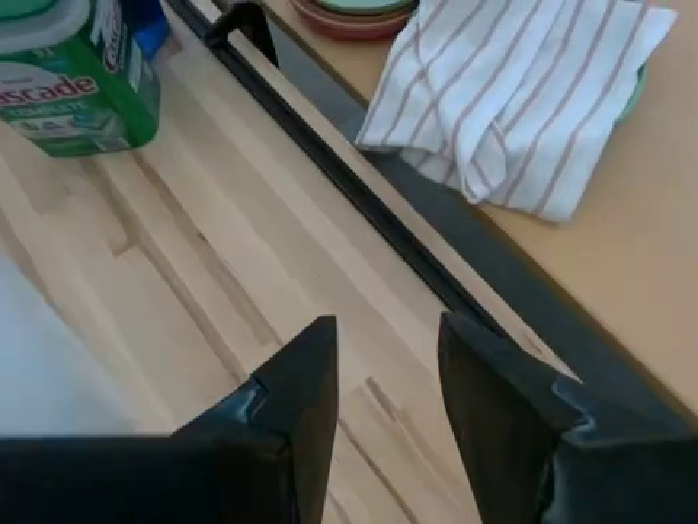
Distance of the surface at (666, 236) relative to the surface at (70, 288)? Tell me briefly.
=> Best guess: 598 mm.
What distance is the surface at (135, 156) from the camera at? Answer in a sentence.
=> It's 533 mm away.
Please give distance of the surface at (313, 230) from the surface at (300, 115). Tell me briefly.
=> Close to 139 mm.
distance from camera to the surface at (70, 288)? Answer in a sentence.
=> It's 479 mm away.
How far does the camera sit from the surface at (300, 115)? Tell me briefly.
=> Somewhere near 526 mm.
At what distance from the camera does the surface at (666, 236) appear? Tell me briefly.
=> Somewhere near 459 mm.
